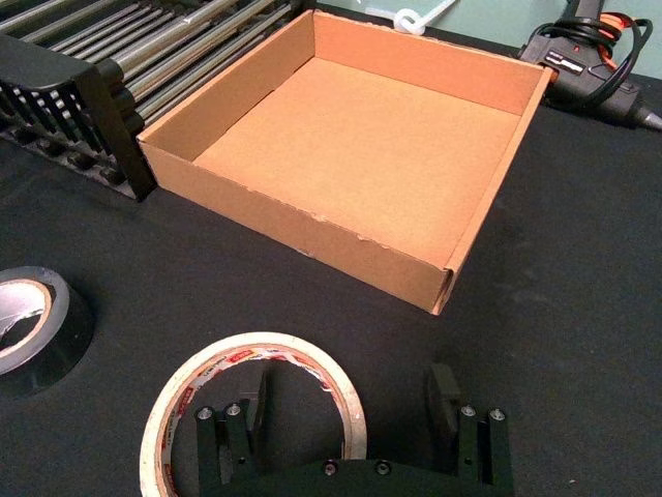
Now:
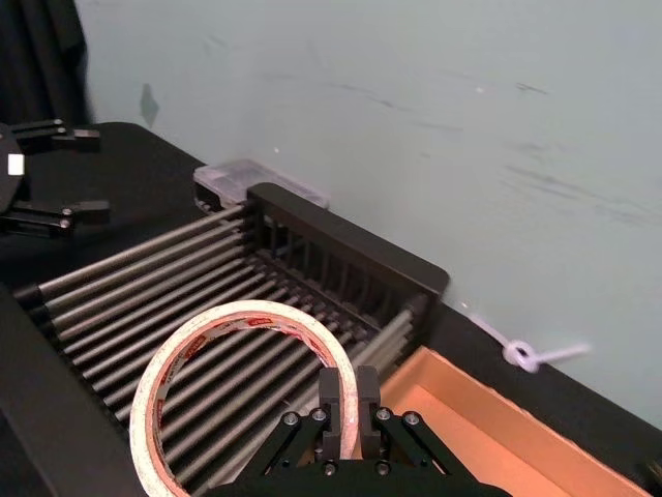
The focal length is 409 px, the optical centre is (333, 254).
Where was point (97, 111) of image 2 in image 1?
out of view
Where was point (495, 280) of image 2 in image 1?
out of view
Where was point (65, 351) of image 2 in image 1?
out of view
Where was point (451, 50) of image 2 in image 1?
out of view
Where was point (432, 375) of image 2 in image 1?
[324, 38]
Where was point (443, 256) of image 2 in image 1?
out of view
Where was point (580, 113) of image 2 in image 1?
out of view
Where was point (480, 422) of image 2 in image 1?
[369, 65]
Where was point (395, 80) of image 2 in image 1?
out of view
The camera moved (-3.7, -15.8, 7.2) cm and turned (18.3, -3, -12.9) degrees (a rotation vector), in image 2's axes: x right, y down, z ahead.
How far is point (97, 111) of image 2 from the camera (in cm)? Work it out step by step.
Match in image 1: out of view, so can't triangulate
Estimated depth ≈ 91.4 cm
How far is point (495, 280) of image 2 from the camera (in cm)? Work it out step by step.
Match in image 1: out of view, so can't triangulate
Estimated depth ≈ 37.2 cm
